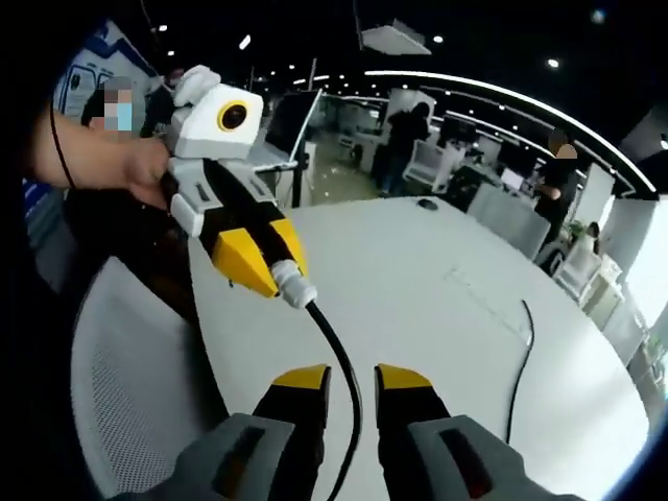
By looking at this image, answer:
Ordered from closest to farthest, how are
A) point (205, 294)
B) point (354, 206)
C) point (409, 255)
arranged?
point (205, 294)
point (409, 255)
point (354, 206)

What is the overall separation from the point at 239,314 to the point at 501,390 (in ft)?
1.64

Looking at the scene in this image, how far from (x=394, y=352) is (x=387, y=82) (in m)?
6.22

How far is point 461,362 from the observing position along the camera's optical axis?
1.087 ft

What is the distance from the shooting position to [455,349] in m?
0.36

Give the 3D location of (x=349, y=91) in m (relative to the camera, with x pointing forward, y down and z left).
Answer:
(4.571, -4.437, -0.130)

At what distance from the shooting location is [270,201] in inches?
6.48

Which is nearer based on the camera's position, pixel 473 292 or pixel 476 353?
pixel 476 353

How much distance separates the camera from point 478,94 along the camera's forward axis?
3.25 meters

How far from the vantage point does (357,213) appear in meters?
0.74

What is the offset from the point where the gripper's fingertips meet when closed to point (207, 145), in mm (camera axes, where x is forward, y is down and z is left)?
(12, -155, 116)

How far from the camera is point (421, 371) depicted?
1.029 feet

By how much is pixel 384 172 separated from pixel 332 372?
354.3 cm

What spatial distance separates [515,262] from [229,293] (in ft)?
3.26

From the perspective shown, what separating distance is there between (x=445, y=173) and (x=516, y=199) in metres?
1.79

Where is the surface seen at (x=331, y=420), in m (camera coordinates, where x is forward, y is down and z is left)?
(0.233, 0.208, 0.017)

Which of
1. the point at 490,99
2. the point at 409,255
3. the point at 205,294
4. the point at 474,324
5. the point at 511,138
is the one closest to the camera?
the point at 205,294

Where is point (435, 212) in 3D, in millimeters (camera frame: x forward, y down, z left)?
(934, -218, -418)

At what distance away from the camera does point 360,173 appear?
3.92 meters

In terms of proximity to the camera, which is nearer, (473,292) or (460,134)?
(473,292)

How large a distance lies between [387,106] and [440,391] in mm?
5997

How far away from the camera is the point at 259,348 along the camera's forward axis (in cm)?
29.9

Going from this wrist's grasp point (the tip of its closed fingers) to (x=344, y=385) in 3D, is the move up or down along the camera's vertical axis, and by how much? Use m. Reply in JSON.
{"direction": "down", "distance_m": 0.117}

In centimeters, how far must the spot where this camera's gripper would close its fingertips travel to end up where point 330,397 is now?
18.5

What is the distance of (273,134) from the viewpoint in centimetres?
69.3

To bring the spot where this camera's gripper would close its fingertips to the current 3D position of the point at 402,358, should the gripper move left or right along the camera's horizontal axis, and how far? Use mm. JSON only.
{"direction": "right", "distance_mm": 92}

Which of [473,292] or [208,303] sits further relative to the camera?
[473,292]
